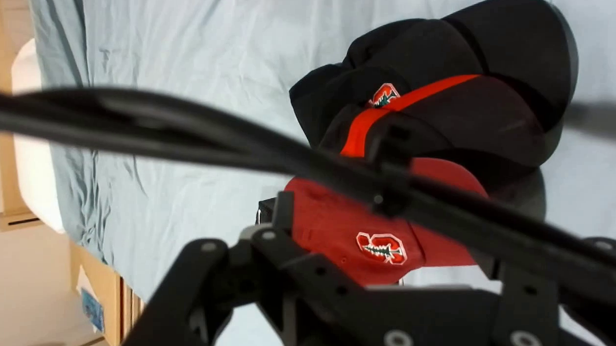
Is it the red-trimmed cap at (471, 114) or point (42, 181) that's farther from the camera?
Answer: Point (42, 181).
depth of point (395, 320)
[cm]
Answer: 7.4 centimetres.
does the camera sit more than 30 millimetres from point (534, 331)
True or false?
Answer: True.
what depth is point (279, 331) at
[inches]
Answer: 4.2 inches.
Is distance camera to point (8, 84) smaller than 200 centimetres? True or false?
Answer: True.
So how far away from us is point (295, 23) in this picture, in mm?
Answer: 554 millimetres.
